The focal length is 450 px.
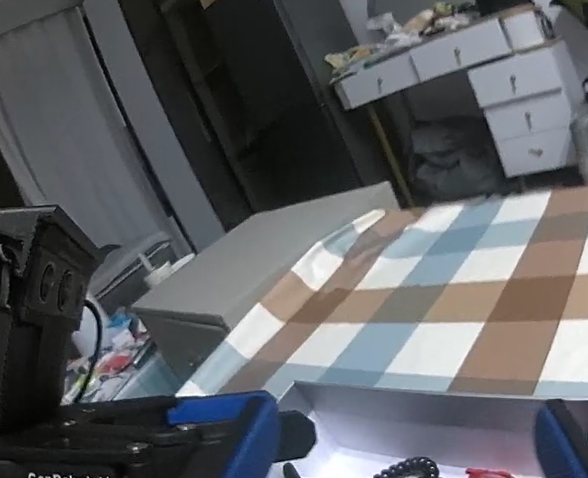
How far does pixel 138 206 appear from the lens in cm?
337.3

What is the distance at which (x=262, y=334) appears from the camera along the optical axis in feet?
1.667

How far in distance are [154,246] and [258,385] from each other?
1.534 metres

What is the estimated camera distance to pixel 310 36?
199.7cm

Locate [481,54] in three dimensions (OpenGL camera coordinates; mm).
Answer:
(639, 694, -1437)

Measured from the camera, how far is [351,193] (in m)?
0.753

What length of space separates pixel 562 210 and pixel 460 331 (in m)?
0.214

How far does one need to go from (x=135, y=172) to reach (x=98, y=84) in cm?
77.0

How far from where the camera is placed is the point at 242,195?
2.814 metres

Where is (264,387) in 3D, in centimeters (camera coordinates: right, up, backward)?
(-3.2, -13.8, -40.8)

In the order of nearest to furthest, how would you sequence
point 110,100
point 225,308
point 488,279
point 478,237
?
point 488,279, point 478,237, point 225,308, point 110,100

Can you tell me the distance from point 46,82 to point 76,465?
12.041ft

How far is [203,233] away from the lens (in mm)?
3261

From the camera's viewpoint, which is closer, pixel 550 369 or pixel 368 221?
pixel 550 369

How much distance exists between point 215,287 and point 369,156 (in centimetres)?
161.8

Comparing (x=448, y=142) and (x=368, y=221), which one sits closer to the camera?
(x=368, y=221)

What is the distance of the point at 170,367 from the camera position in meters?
0.860

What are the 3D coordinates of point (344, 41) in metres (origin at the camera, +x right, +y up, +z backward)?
(0.212, 1.022, -2.163)

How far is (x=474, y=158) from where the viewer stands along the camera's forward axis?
1.805 m

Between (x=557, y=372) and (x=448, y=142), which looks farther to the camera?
(x=448, y=142)

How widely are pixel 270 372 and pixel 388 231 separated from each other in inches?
10.28

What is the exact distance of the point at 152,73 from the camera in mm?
2798

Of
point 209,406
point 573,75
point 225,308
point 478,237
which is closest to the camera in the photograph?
point 209,406
